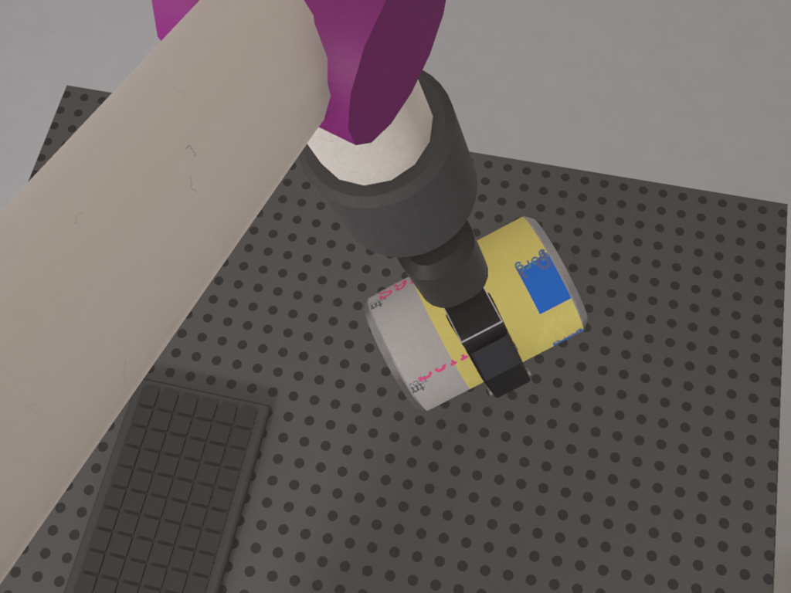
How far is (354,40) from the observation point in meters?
0.214

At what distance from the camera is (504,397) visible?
84.5 cm

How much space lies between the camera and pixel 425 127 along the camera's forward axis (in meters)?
0.295

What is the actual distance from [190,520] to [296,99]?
648 mm

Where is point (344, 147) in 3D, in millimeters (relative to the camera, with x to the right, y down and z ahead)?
(-16, -46, 278)

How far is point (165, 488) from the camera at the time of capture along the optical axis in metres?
0.798

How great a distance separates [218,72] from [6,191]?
5.684 feet

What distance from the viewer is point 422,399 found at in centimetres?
49.5

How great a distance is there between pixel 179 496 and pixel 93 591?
0.345 ft

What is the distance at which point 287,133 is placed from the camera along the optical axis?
20.8cm

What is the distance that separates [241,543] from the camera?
79.6cm

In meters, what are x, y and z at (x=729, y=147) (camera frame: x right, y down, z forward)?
(0.668, -0.298, 1.781)

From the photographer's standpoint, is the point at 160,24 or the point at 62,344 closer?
the point at 62,344

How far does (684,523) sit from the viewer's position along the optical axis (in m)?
0.799

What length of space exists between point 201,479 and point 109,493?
0.082m

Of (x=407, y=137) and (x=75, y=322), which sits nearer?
(x=75, y=322)

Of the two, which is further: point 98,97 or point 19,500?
point 98,97

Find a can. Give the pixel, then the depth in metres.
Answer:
[518,296], 0.478 metres
